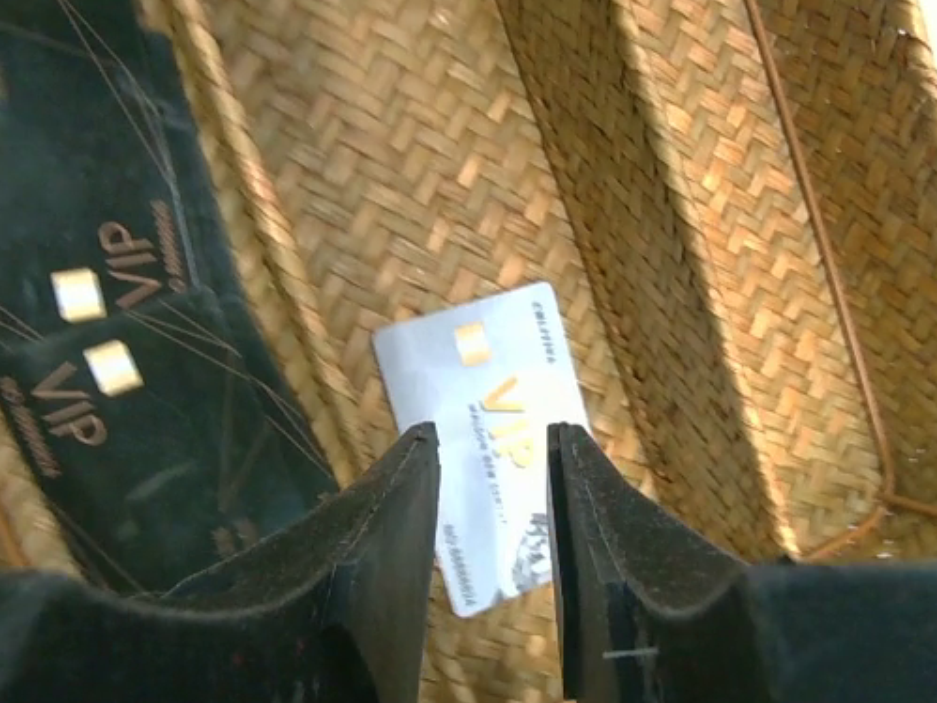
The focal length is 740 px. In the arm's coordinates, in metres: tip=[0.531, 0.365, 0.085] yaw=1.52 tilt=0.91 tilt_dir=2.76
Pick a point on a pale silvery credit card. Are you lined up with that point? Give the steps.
Pale silvery credit card: pixel (483, 369)
Going straight down, the gripper lands at: (421, 412)
Error right in the picture ≈ 0.017 m
Error up in the picture ≈ 0.011 m
Picture right, in the arm's axes = (cos(yaw), sin(yaw)) = (cos(1.52), sin(1.52)) = (0.051, 0.999)
Picture up, in the arm's axes = (-sin(yaw), cos(yaw)) = (-0.999, 0.051)
Move = error right × picture right + error up × picture up = 0.017 × (0.051, 0.999) + 0.011 × (-0.999, 0.051) = (-0.010, 0.018) m
New position = tip + move = (0.531, 0.365) + (-0.010, 0.018) = (0.521, 0.383) m
Length of the move = √((-0.010)² + 0.018²) = 0.021 m
Lined up (within 0.02 m)? 0.021 ≥ 0.02, so no
